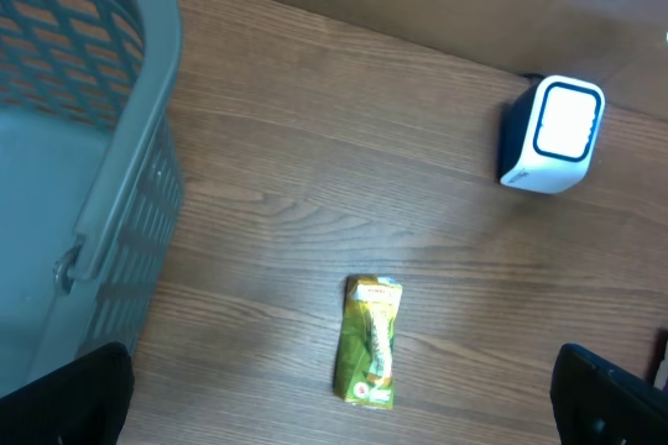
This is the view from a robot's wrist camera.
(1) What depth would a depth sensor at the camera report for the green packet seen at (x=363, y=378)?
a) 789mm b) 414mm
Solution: b
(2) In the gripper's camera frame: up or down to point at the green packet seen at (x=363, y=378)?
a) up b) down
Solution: b
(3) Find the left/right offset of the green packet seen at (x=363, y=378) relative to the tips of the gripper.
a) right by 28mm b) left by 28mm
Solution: a
